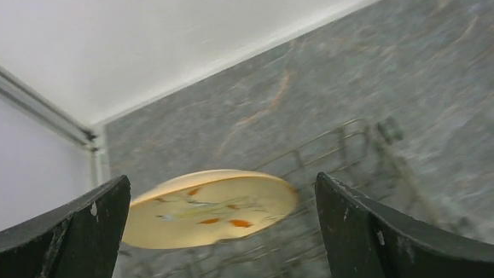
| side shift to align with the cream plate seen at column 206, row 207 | Left 1.9 centimetres |
